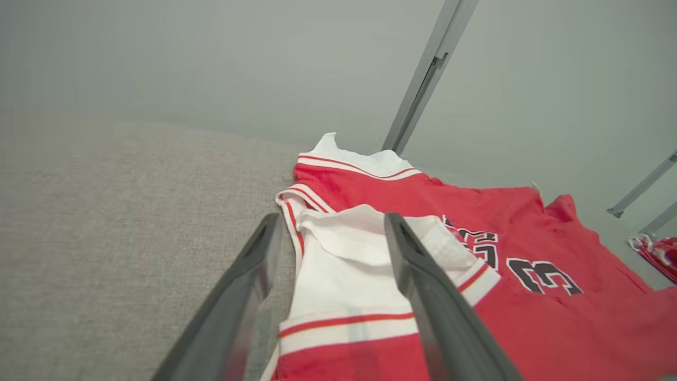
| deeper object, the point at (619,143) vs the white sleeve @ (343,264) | the point at (619,143) |
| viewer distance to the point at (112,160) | 22.1 cm |
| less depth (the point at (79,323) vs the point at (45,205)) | the point at (79,323) |
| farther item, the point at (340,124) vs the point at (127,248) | the point at (340,124) |
